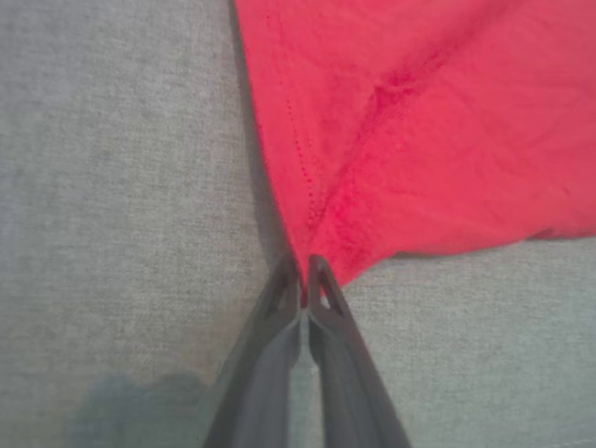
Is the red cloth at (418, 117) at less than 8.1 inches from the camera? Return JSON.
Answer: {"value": true}
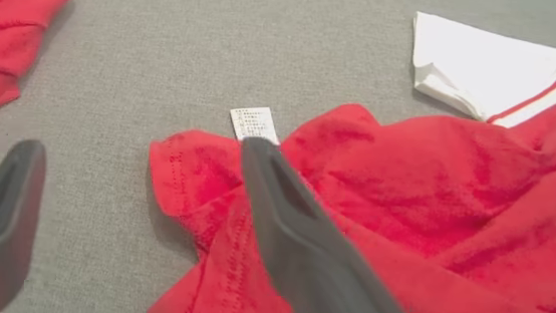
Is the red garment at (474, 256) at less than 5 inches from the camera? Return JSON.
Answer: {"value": false}
